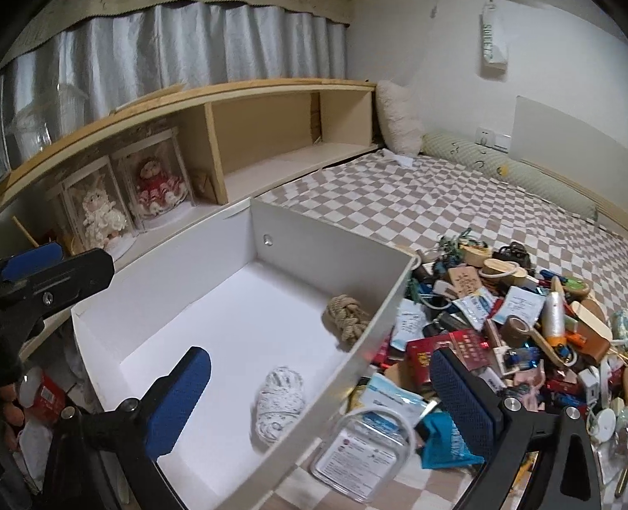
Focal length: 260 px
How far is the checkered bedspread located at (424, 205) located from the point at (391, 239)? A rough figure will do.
20 centimetres.

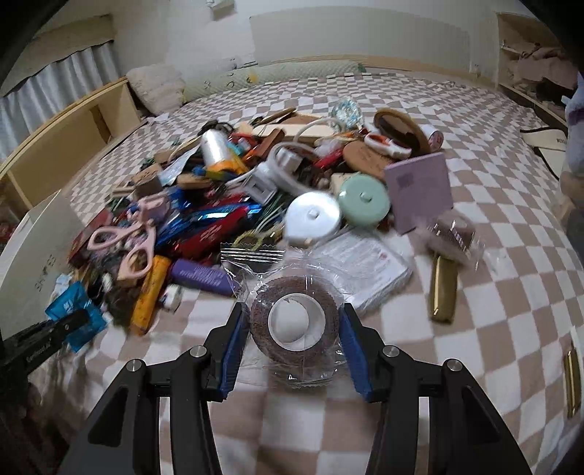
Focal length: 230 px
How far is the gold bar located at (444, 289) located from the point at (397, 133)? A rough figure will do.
21 centimetres.

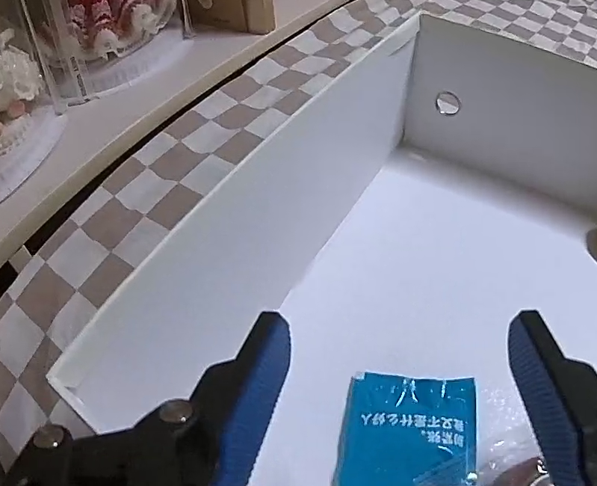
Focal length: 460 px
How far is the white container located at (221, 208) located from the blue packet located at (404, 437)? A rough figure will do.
13 centimetres.

